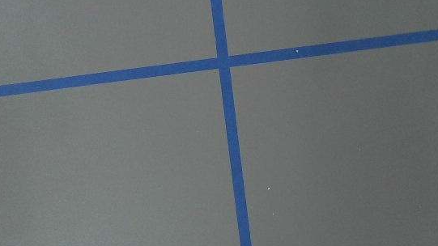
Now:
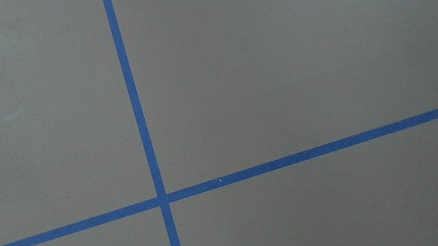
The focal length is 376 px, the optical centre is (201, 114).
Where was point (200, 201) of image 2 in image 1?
[268, 70]
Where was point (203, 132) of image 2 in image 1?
out of view
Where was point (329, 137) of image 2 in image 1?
out of view
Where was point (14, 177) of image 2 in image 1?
[46, 5]
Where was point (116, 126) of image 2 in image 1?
out of view
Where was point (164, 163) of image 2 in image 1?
[232, 19]
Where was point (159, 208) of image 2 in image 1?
[217, 70]
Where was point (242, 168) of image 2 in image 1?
[326, 41]
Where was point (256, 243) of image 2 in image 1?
[324, 130]
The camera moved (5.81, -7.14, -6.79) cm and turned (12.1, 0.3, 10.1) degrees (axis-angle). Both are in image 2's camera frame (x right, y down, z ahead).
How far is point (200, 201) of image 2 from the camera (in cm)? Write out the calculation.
Match in image 1: (268, 70)
Lens distortion: small
Without the rotation = (268, 70) rotated by (-12.1, -0.3, -10.1) degrees = (264, 138)
Parallax in x = 264 − 200 = 64 px
Pixels from centre = 264 − 201 = 63 px
Depth = (focal length × move right − pixels from centre × move ahead) ÷ parallax = (376 × 5.81 − 63 × (-6.79)) ÷ 64 = (2184.56 − (-427.77)) ÷ 64 = 2612.33 ÷ 64 = 40.8 cm
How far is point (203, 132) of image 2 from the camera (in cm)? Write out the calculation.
Match in image 1: out of view, so can't triangulate
Depth ≈ 42.0 cm
